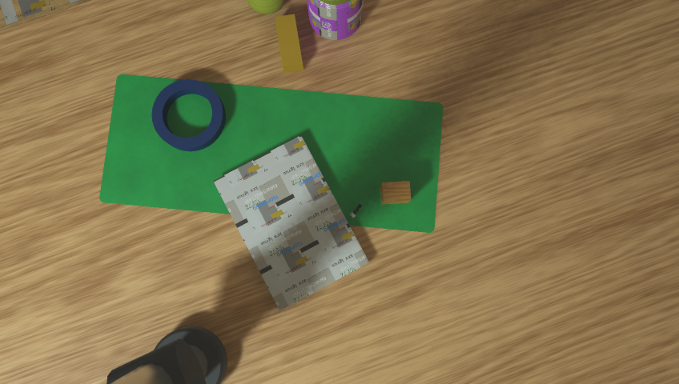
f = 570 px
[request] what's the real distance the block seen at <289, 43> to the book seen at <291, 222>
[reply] 10.9 in
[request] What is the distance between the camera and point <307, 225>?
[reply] 33.7 in
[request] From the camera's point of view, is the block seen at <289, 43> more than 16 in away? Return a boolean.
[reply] true
